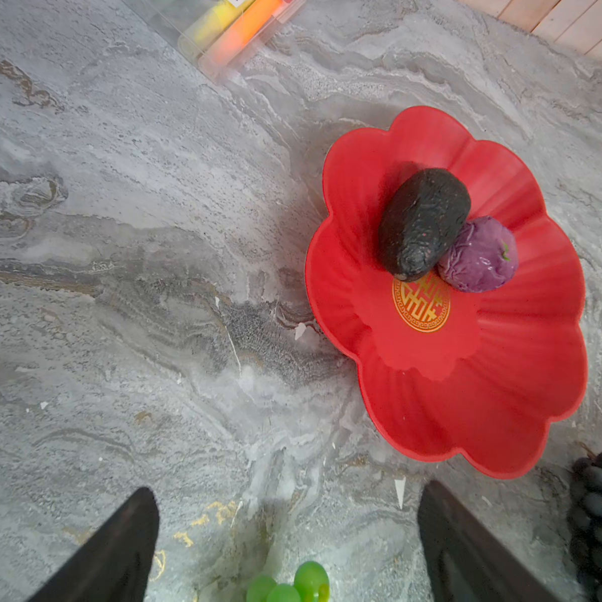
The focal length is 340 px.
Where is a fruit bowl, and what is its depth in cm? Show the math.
Position in the image: (467, 433)
Opposite edges: (359, 128), (540, 456)
Apparent size = sqrt((540 - 359)**2 + (456 - 128)**2) = 375 px
Actual size ~ 24.4 cm
Distance from the camera = focal length * actual size / apparent size = 340 * 24.4 / 375 = 22.1 cm
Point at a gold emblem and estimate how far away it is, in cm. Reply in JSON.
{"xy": [421, 307], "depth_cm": 28.0}
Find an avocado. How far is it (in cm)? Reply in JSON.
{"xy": [424, 230], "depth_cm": 23.3}
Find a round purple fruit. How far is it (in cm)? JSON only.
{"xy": [478, 255], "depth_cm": 24.9}
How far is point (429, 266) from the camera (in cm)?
24.0
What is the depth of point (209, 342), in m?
0.22
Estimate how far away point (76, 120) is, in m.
0.22
